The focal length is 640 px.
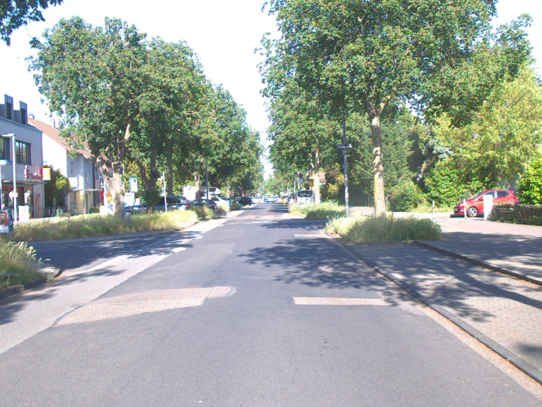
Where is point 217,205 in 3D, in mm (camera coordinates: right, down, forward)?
(-4694, 201, 57183)

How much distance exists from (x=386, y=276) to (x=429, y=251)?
4.49 metres

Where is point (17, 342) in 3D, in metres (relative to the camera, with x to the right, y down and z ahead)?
(-2.91, 1.52, 7.48)

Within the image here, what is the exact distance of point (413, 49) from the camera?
20.8m

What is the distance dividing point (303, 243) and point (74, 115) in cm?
1686

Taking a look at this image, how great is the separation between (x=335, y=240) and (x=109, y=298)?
1307cm

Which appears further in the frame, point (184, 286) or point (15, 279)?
point (15, 279)

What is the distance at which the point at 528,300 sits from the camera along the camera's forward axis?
29.4ft

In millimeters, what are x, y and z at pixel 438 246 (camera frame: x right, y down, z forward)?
(4329, 1058, 16532)

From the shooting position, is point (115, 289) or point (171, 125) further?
point (171, 125)

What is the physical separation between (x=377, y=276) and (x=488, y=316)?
183 inches

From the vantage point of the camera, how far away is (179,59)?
1589 inches

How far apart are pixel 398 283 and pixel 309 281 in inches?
63.8

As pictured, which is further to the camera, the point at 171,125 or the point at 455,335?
the point at 171,125

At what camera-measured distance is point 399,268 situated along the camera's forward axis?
13.5m

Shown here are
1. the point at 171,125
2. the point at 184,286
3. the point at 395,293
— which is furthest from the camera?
the point at 171,125

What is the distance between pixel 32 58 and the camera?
109ft

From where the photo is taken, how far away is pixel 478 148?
128ft

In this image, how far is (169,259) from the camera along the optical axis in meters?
16.6

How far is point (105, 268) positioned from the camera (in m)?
15.6

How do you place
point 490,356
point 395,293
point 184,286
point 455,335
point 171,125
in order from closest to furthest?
1. point 490,356
2. point 455,335
3. point 395,293
4. point 184,286
5. point 171,125

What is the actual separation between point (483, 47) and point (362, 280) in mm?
12453

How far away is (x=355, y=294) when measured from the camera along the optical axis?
1026cm
